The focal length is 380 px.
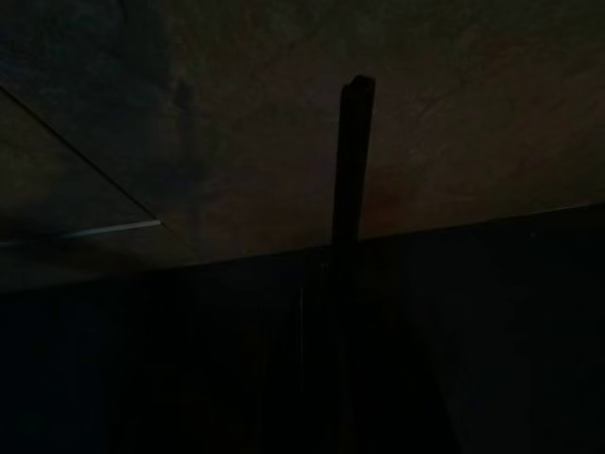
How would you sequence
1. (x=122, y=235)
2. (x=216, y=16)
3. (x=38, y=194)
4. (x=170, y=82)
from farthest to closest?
1. (x=122, y=235)
2. (x=38, y=194)
3. (x=170, y=82)
4. (x=216, y=16)

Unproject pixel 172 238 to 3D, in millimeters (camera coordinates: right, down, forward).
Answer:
(-161, 22, 480)

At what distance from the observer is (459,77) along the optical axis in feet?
0.727

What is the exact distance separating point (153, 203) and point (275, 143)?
14.6 centimetres

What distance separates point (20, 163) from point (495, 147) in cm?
36.3

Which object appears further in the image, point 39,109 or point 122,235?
point 122,235

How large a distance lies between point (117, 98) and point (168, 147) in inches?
2.23

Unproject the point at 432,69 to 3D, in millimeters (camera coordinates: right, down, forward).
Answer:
(73, -84, 210)

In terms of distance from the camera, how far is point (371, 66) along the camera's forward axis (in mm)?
199

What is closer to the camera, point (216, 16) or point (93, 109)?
point (216, 16)

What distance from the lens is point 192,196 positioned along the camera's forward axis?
13.45 inches

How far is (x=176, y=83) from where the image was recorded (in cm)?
18.7

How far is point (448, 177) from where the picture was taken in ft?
1.307

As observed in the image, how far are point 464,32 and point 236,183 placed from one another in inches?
8.03

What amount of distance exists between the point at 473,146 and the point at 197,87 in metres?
0.240

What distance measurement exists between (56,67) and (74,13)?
0.034 meters

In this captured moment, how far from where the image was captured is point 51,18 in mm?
141

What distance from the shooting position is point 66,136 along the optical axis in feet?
0.716

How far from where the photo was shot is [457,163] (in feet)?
1.183

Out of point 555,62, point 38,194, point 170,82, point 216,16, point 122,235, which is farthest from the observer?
point 122,235

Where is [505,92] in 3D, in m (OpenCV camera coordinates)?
(0.133, -0.084, 0.246)

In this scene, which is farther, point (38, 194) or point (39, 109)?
point (38, 194)

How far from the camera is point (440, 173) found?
0.384 m
